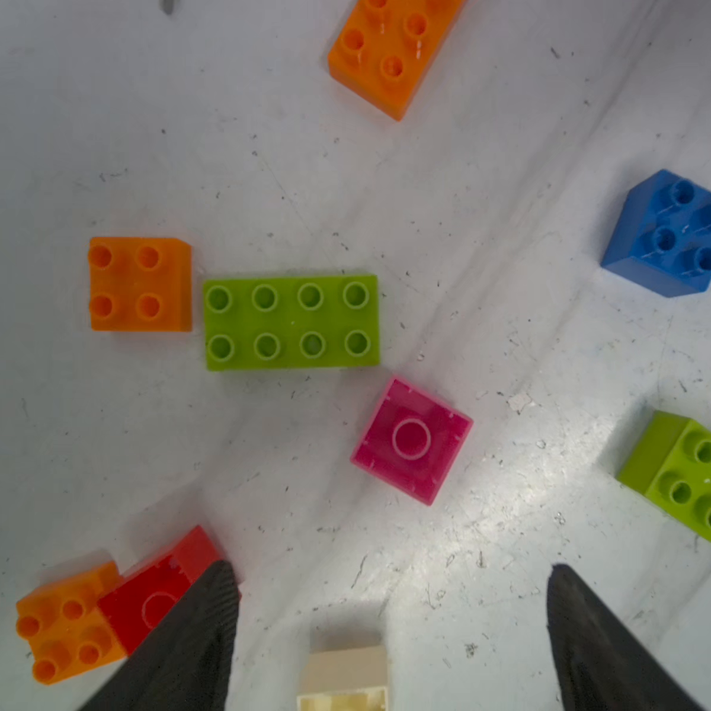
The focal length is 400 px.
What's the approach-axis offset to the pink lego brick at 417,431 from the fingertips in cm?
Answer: 4.8 cm
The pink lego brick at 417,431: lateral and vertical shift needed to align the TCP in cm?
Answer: 0.8 cm to the right / 0.6 cm up
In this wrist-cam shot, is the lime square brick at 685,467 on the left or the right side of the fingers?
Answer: right
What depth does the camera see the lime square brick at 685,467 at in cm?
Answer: 14.1 cm
